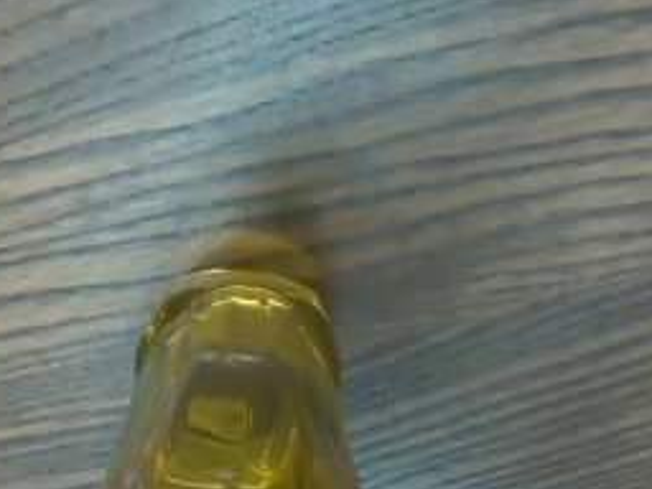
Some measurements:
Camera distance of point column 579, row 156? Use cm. The camera is 20.6 centimeters from point column 579, row 156.
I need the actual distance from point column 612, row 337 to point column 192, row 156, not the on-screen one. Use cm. Best guess: 11.4 centimeters.
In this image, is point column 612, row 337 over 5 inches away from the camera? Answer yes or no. Yes
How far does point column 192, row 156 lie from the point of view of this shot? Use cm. The camera is 20.5 centimeters from point column 192, row 156.
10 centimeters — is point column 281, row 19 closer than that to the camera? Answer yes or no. No
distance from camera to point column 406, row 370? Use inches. The depth is 8.4 inches.
